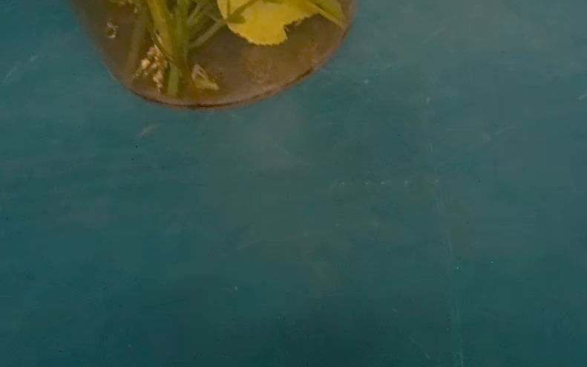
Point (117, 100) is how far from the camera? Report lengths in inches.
9 inches

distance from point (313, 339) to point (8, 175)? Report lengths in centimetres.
15 centimetres

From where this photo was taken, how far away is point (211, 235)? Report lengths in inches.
7 inches

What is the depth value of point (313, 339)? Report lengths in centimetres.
16 centimetres

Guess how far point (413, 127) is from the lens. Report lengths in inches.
8 inches

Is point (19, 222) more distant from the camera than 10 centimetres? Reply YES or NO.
YES

